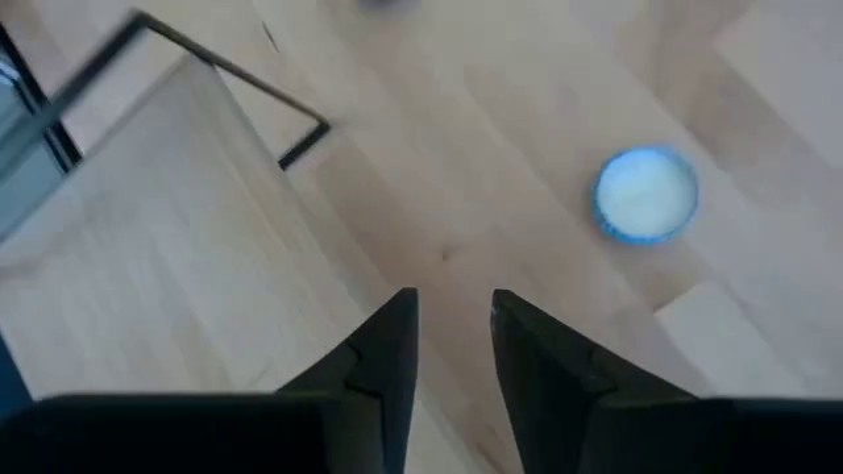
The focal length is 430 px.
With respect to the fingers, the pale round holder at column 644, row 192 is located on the right.
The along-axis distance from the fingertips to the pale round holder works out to 16.3 centimetres.
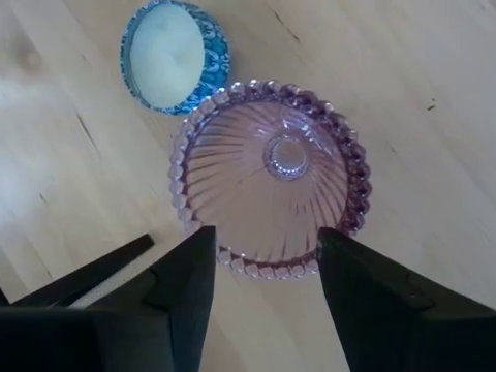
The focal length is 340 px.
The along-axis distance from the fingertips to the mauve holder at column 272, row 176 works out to 3.1 centimetres.
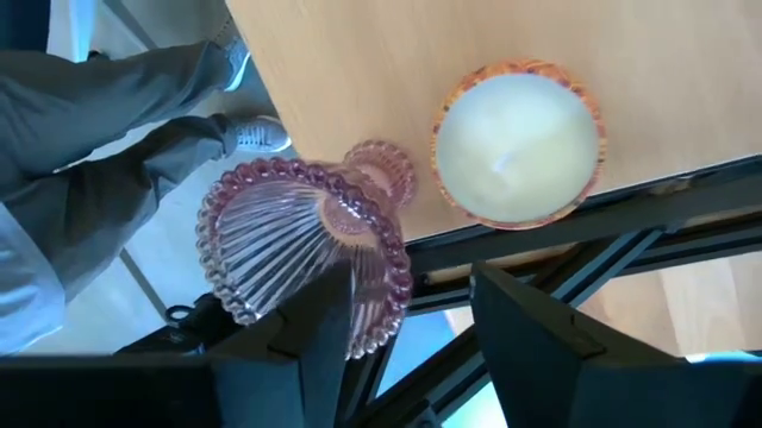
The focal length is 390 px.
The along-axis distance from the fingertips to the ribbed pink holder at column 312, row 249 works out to 2.6 centimetres.
